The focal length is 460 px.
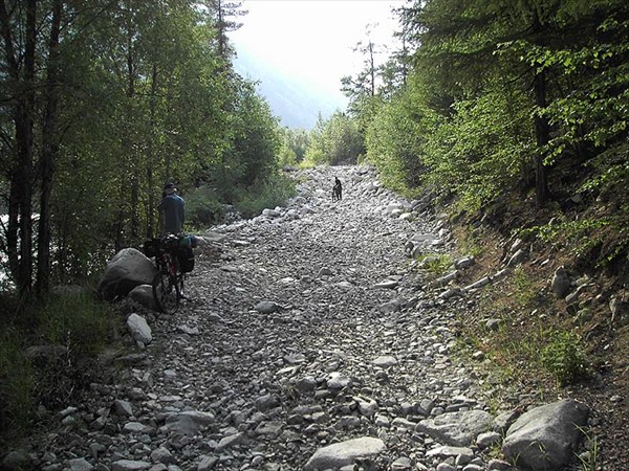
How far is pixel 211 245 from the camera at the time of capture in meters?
13.9

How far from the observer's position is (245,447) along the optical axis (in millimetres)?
4723

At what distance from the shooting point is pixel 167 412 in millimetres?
5332

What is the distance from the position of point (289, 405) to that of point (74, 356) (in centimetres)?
298

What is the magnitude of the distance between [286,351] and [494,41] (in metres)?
6.10

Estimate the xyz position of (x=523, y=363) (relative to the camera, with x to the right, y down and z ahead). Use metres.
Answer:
(2.51, 1.54, 5.53)

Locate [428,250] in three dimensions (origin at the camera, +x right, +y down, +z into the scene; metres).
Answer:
(2.90, 0.39, 11.74)

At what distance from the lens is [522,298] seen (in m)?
6.79

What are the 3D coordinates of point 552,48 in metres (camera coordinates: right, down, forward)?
(3.61, -2.83, 6.97)

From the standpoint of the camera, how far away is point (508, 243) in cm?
875

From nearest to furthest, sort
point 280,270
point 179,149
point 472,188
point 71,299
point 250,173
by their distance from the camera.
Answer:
1. point 71,299
2. point 472,188
3. point 280,270
4. point 179,149
5. point 250,173

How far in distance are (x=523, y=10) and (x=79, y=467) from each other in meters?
8.06

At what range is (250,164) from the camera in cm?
2694

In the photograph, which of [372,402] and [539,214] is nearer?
[372,402]

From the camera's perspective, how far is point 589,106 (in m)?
4.20

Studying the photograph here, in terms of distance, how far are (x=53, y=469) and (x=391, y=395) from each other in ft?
11.8

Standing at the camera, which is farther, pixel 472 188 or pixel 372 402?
pixel 472 188

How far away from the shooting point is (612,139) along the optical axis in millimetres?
7727

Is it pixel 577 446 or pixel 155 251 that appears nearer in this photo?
pixel 577 446

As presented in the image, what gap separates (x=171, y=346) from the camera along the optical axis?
285 inches

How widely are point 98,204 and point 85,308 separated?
3.63 metres

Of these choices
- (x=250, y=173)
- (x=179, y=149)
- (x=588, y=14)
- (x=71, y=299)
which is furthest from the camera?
(x=250, y=173)

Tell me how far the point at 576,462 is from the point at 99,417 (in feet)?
15.7
